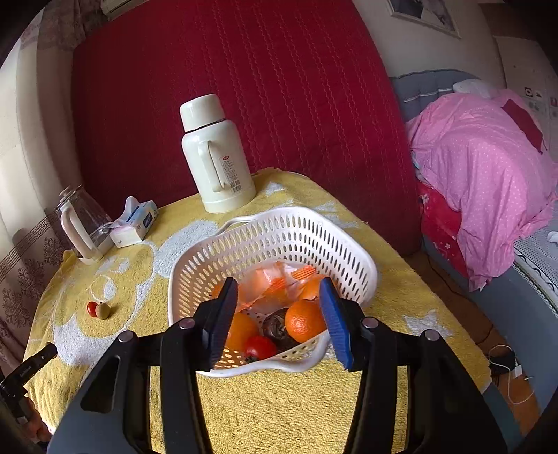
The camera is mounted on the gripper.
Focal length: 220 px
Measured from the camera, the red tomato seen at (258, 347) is 0.155 metres away.
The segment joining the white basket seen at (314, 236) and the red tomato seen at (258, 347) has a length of 0.129 metres.
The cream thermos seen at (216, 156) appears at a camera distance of 0.378 metres.
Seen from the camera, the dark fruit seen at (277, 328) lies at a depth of 0.174 metres.
